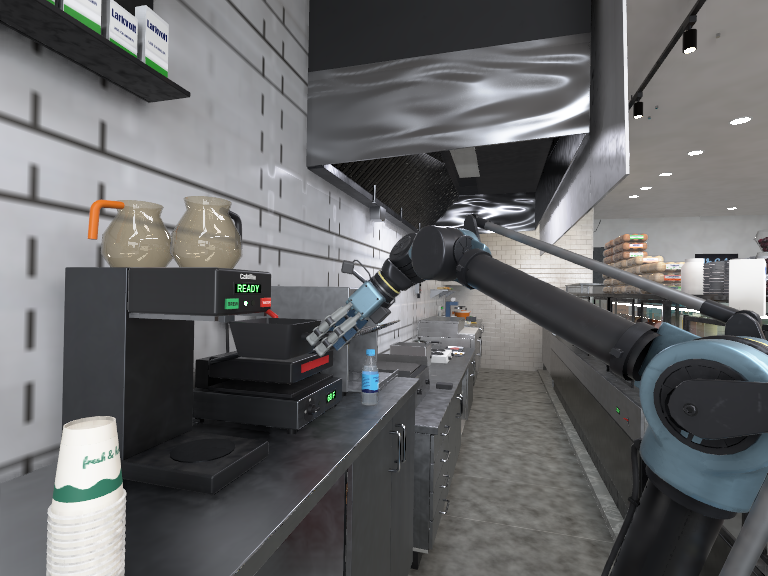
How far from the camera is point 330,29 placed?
2.193 metres

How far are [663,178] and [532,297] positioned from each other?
6.490 m

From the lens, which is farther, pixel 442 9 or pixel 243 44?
pixel 442 9

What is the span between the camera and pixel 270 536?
2.302 feet

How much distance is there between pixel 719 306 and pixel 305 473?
83.3cm

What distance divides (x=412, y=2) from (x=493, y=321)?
6.107 meters

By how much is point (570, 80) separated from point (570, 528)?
8.016 feet

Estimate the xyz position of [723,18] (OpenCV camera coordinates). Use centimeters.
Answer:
(196.9, -156.3, 239.4)

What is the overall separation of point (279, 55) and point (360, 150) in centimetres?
56.7

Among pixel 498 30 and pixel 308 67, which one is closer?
pixel 498 30

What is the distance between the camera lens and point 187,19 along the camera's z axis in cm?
138.0

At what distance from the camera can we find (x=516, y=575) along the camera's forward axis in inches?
79.78

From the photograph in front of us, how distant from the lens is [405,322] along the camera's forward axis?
4.584 metres

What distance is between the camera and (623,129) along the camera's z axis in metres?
1.499

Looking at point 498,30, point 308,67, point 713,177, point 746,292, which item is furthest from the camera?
point 713,177

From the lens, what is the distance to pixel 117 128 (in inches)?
44.71

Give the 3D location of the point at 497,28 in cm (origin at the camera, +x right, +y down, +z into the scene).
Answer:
(53.8, -123.1, 195.7)

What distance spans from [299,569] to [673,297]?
1.204 metres

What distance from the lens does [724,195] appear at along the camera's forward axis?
6591 mm

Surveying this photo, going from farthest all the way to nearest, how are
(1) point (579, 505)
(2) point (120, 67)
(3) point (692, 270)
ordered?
(3) point (692, 270) → (1) point (579, 505) → (2) point (120, 67)

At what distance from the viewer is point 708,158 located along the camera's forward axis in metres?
4.832

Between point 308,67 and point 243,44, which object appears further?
point 308,67

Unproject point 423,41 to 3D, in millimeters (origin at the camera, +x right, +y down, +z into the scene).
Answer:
(197, -1227, 2054)
